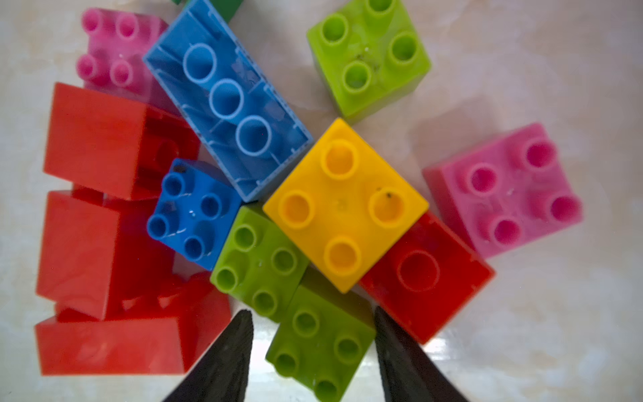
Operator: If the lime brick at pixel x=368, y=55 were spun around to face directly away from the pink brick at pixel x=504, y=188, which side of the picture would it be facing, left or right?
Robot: left
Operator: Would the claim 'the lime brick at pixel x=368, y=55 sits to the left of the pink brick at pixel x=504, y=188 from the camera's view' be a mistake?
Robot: no
